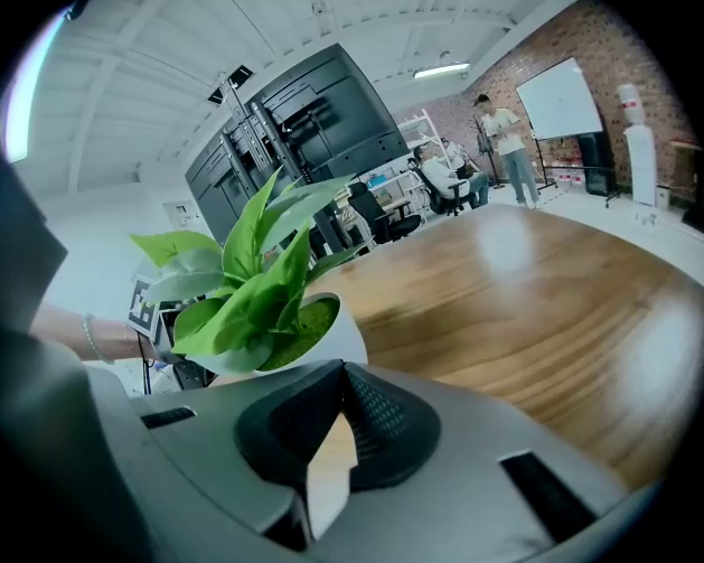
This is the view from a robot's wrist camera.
| point <476, 153> depth value | 225.7cm |
| 3D dist point <476, 153> to point <336, 285> | 380.6cm |
| point <336, 285> camera depth | 40.8cm |
| closer to viewer point <355, 388> vs point <499, 241> | point <355, 388> |
| nearer of point <425, 133> and point <393, 308> | point <393, 308> |
| estimated depth of point <377, 261> | 41.1cm |
